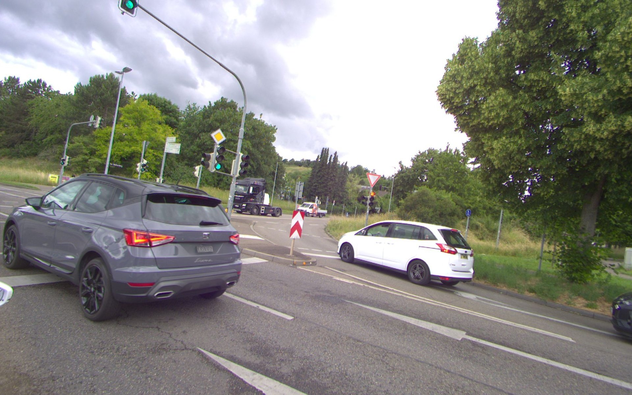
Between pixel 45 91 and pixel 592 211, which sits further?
pixel 45 91

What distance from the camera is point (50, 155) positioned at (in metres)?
52.5

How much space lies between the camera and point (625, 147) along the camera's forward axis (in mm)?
7202

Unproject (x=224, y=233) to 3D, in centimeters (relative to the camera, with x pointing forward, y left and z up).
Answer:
(368, 105, -30)

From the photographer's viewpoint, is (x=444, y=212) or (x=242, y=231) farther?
(x=444, y=212)

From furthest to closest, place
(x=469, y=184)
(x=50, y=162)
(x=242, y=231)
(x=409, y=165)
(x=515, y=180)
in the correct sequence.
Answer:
1. (x=50, y=162)
2. (x=409, y=165)
3. (x=469, y=184)
4. (x=515, y=180)
5. (x=242, y=231)

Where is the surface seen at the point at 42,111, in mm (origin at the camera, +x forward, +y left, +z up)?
(53273, 45084, 15037)

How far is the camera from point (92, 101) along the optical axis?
49.0m

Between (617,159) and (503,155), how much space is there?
8.04 feet

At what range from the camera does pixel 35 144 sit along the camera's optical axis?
5404cm

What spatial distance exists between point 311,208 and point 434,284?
1759 inches

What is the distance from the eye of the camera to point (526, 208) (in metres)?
11.9

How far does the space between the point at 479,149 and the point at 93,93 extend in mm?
54190

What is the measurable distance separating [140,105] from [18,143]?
24.4m

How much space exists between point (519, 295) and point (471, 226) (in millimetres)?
20344

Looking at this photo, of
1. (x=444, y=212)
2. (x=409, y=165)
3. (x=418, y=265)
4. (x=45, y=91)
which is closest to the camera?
(x=418, y=265)

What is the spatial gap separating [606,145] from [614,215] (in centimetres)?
428

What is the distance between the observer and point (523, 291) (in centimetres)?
971

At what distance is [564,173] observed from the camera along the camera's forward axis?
11.1m

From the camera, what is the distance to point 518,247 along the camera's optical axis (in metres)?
24.5

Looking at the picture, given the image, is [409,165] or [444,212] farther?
[409,165]

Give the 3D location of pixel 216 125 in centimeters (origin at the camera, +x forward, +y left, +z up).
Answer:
(5564, 1737, 1339)

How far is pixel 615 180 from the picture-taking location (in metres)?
8.10
